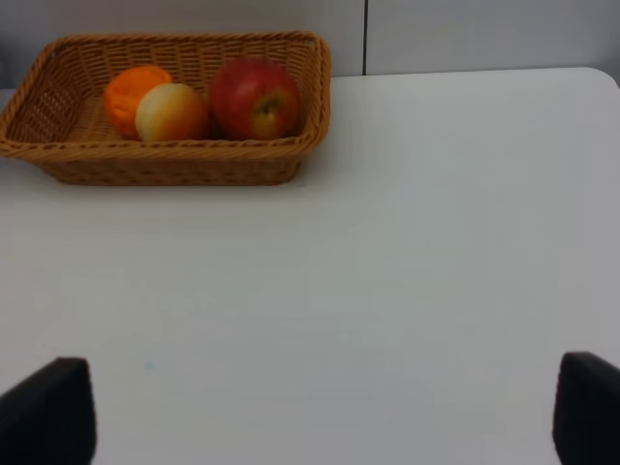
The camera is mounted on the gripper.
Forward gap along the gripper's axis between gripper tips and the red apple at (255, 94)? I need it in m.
0.435 meters

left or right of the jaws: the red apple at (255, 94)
Left

